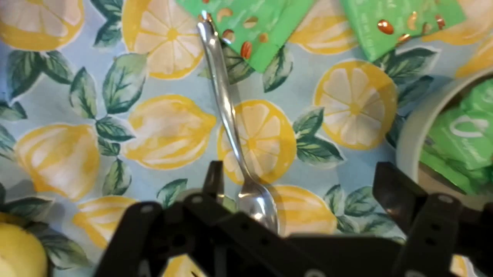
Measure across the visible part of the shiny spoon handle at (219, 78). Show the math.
True span ≈ 14.2 cm
Endpoints: (205, 20), (245, 179)
Apparent span = √((245 - 205)² + (179 - 20)²) = 164 px
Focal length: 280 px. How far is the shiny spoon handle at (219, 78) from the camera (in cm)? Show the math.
Distance from the camera = focal length × true span / apparent span = 280 × 14.2 / 164 = 24.2 cm
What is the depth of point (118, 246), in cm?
8.8
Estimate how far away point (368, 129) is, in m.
0.253
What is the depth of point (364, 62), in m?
0.243
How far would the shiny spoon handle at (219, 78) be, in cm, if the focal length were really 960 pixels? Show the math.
Distance from the camera = focal length × true span / apparent span = 960 × 14.2 / 164 = 83.1 cm
